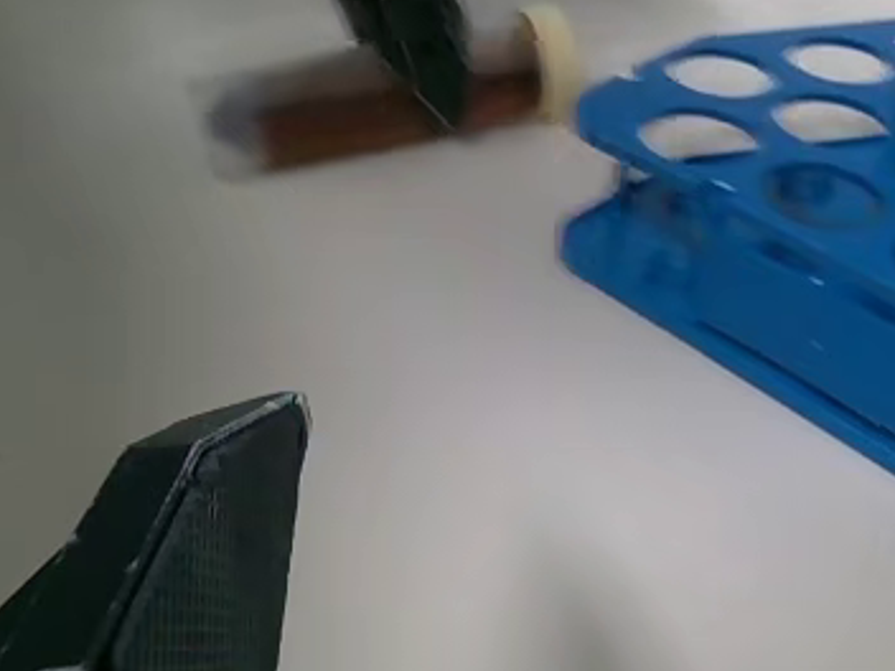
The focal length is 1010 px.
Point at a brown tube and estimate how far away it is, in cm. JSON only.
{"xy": [336, 108], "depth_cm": 28.6}
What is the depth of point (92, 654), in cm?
6.0
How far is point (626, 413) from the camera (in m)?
0.230
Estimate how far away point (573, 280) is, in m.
0.264
